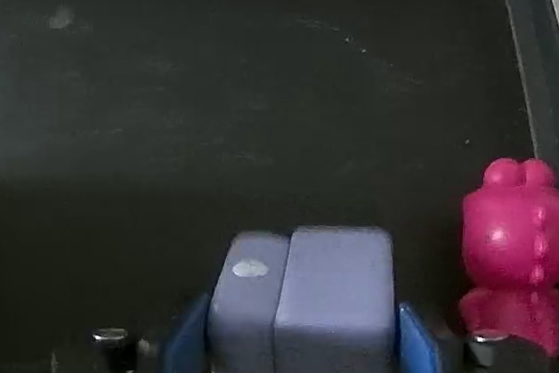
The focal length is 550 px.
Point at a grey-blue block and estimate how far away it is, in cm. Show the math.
Position in the image: (336, 320)
Endpoints: (274, 331), (394, 331)
Apparent span = 394 - 274 = 120 px
Physical span ≈ 2.6 cm
Depth = focal length * physical span / apparent span = 550 * 2.6 / 120 = 11.9 cm
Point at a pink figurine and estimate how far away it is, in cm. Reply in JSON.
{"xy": [518, 223], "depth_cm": 13.4}
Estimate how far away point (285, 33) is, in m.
0.18
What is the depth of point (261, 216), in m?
0.16
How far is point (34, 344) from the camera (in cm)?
14.3
